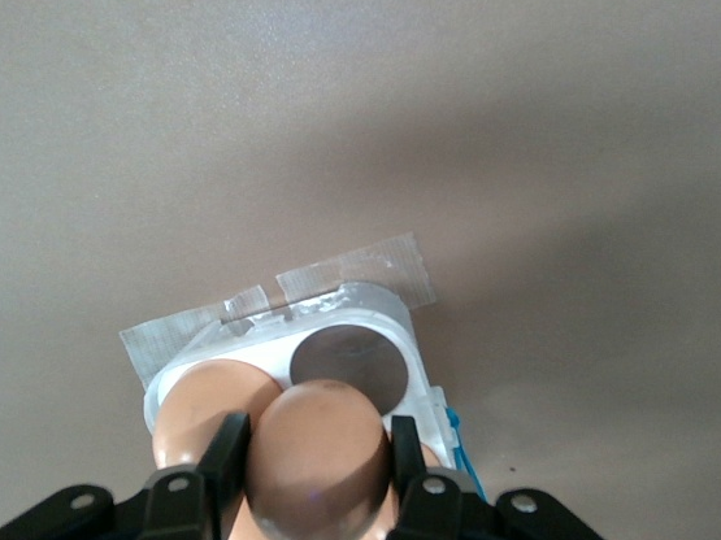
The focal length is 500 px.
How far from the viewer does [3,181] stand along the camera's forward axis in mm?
196

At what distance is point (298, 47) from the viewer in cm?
17.5

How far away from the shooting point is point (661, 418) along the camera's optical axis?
213mm

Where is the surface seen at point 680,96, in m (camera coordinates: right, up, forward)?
(0.111, 0.060, 0.173)

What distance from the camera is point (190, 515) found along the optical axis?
4.18 inches

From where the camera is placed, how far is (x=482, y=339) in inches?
8.11

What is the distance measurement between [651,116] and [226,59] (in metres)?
0.152

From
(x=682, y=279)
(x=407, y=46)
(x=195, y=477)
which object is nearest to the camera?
(x=195, y=477)

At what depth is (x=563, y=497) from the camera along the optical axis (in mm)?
228

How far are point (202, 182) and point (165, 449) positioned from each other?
9.7 centimetres

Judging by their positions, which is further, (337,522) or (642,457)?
(642,457)

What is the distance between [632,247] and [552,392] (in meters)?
0.068

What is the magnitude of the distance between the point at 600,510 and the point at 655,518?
25mm

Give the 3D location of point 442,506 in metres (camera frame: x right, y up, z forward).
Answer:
(0.018, -0.051, 0.109)

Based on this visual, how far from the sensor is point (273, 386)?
17.4 centimetres

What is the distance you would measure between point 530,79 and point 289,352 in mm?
127

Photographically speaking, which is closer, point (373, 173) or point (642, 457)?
point (373, 173)

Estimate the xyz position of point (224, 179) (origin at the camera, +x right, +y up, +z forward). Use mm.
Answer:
(-52, 35, 191)

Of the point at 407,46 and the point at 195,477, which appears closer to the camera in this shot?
the point at 195,477

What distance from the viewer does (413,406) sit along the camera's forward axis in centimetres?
17.8

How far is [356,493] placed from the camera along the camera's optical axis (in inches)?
5.36

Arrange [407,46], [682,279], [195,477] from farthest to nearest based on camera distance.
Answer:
[682,279] > [407,46] > [195,477]

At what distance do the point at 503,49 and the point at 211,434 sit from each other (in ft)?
0.525
